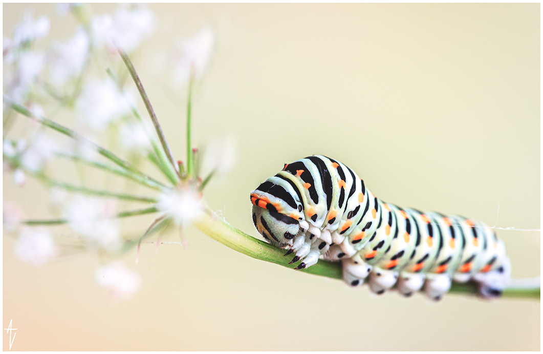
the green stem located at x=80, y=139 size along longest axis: 26 mm.
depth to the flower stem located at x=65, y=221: 78 mm.
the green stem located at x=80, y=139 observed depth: 73 mm.
